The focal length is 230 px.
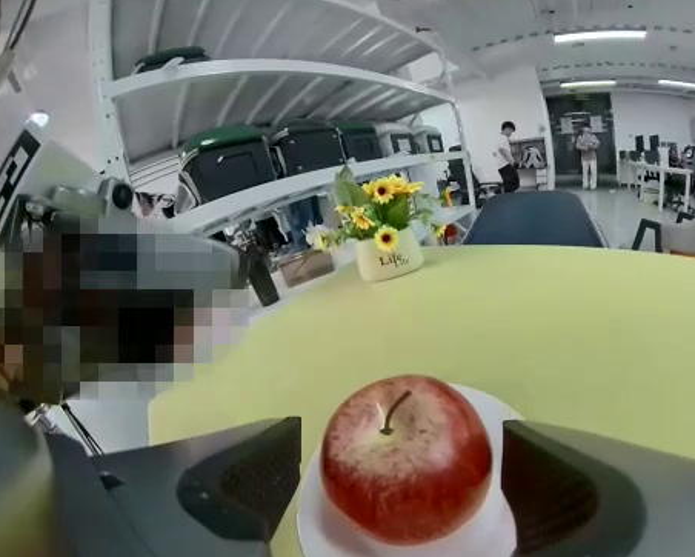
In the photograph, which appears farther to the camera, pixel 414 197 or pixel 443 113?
pixel 443 113

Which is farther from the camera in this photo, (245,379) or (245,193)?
(245,193)

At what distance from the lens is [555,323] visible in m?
0.173

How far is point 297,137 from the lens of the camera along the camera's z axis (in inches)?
32.80

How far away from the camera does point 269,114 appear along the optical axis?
1.102 m

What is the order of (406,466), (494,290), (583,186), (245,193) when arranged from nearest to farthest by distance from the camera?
(406,466) → (494,290) → (245,193) → (583,186)

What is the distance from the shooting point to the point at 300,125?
2.800ft

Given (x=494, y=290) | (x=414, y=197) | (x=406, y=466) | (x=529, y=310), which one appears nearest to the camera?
(x=406, y=466)

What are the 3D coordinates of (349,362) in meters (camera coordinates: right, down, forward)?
(0.001, 0.091, 0.244)

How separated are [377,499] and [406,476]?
0.014 meters

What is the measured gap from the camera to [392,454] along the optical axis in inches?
2.64

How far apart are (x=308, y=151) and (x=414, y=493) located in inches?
39.25

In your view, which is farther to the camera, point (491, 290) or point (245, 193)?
point (245, 193)

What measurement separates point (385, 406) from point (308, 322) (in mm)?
292

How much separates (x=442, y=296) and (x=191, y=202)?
0.758 metres

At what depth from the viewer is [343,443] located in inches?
3.11

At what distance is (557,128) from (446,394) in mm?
6491

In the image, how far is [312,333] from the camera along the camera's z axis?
1.093ft

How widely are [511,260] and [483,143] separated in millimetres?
5288

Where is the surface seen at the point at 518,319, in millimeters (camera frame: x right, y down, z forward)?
(180, 40, 201)

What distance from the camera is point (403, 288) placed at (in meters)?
0.359

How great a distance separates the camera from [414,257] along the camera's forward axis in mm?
400

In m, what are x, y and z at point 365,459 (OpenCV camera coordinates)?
(0.004, 0.065, 0.070)
